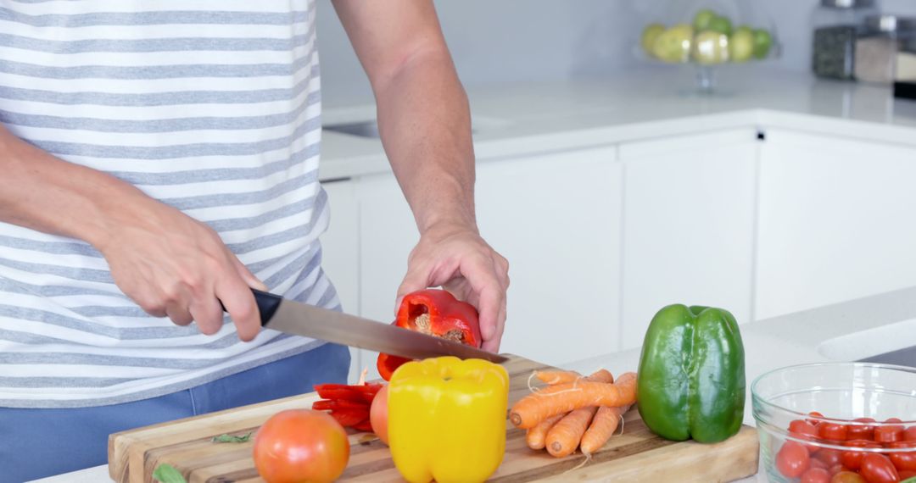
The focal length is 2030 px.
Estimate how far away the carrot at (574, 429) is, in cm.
157.2
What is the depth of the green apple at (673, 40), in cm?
372.5
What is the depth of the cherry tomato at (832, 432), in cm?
147.1
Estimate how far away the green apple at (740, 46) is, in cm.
370.0
